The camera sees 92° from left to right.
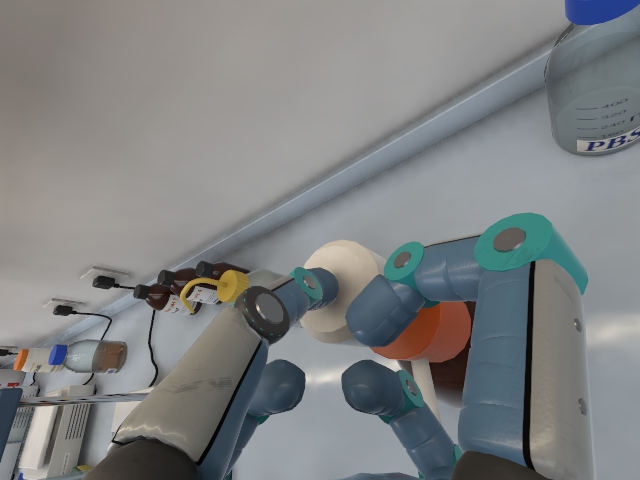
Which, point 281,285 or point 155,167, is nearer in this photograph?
point 281,285

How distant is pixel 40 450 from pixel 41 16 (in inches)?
40.90

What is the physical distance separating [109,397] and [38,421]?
702mm

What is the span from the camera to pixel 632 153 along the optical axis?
0.314 metres

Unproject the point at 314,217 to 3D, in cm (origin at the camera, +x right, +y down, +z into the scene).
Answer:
(-1.0, -4.2, 57.8)

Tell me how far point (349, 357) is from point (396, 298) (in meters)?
0.392

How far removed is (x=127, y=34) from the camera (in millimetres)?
308

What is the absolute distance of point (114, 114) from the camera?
386 mm

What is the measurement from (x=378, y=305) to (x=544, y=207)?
361 mm

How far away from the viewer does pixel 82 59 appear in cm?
32.5

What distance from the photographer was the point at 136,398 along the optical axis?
1.651ft

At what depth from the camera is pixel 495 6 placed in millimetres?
317

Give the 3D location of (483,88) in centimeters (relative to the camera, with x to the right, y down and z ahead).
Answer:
(20.5, -19.0, 38.7)

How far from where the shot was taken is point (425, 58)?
14.15 inches

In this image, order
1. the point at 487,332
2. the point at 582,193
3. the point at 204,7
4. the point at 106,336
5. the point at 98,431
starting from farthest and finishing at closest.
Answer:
the point at 106,336, the point at 98,431, the point at 582,193, the point at 204,7, the point at 487,332

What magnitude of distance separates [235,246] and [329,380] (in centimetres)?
36.8

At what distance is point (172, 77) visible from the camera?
351 mm

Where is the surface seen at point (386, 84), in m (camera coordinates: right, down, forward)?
(0.083, -0.194, 0.385)

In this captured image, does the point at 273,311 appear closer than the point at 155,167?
Yes

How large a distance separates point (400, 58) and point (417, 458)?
15.16 inches

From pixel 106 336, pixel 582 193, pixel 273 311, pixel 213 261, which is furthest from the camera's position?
pixel 106 336

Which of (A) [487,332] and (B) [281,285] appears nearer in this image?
(A) [487,332]

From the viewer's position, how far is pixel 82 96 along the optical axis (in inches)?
14.23
